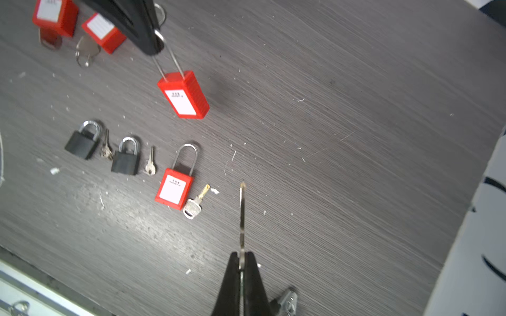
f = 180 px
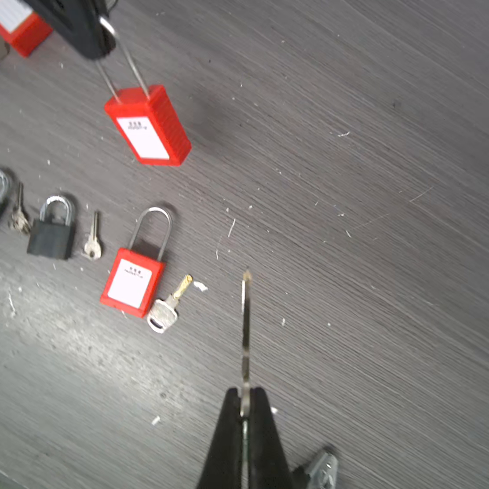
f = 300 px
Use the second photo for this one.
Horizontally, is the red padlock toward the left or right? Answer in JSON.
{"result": "left"}
